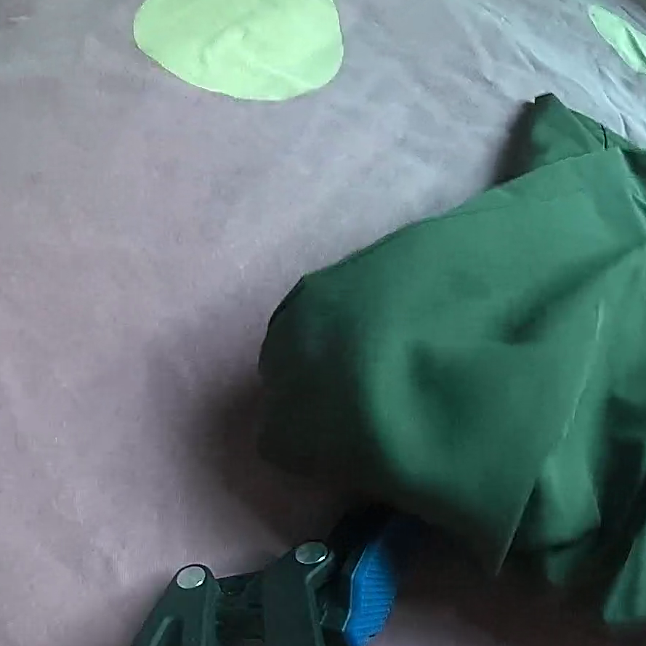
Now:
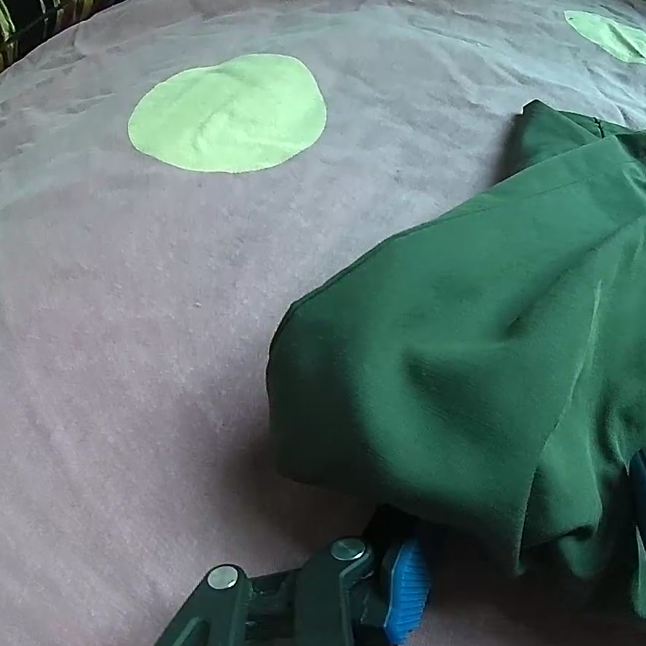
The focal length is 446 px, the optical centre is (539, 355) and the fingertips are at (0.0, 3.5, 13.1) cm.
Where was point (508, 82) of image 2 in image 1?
[522, 64]
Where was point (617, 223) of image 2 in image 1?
[619, 242]
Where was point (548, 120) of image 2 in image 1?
[558, 117]
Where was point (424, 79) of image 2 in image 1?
[442, 41]
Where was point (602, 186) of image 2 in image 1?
[605, 199]
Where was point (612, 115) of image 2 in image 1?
[615, 122]
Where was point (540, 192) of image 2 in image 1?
[551, 197]
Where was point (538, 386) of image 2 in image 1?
[545, 397]
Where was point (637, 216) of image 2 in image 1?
[641, 240]
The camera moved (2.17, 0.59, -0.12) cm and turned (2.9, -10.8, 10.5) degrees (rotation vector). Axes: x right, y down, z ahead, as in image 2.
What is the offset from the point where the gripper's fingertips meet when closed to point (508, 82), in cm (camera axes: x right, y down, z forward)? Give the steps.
In image 1: (522, 64)
Lens distortion: too large to triangulate
Estimated depth ≈ 22.8 cm
Right of the camera ≈ -1.8 cm
Down from the camera ≈ -16.2 cm
Offset = (right, down, depth) - fingertips = (-1.8, -16.2, 22.8) - (0.0, 3.5, 13.1) = (-1.8, -19.7, 9.7) cm
Between the fingers? no
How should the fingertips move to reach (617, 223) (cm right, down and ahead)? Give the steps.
In image 1: (619, 242)
Lens distortion: small
With the camera's turn undone = (619, 242) rotated by (-2.9, 10.8, -10.5) degrees = (687, 240)
Disparity in x = 687 - 617 = 70 px
Pixels from centre = 687 - 539 = 148 px
Depth = (focal length * move right - pixels from centre * move ahead) / disparity = (446 * 2.17 - 148 * (-0.12)) / 70 = (967.82 - (-17.76)) / 70 = 985.58 / 70 = 14.1 cm
Right of the camera ≈ 2.6 cm
Down from the camera ≈ -4.3 cm
Offset = (right, down, depth) - fingertips = (2.6, -4.3, 14.1) - (0.0, 3.5, 13.1) = (2.6, -7.8, 1.0) cm
Between the fingers? no
